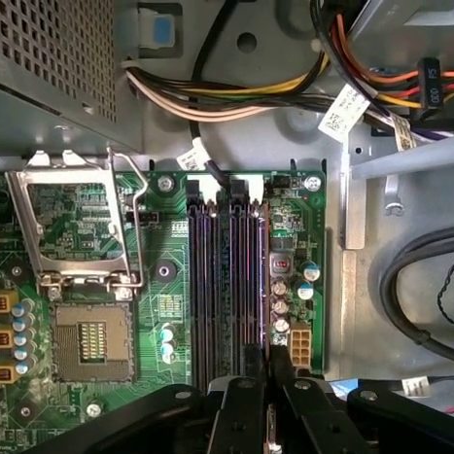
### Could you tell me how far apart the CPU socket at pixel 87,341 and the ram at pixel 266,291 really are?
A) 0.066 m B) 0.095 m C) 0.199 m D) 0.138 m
B

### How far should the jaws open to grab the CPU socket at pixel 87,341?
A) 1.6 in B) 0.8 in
A

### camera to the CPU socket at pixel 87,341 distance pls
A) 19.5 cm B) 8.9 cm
A

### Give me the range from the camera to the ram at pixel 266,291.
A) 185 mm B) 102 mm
A

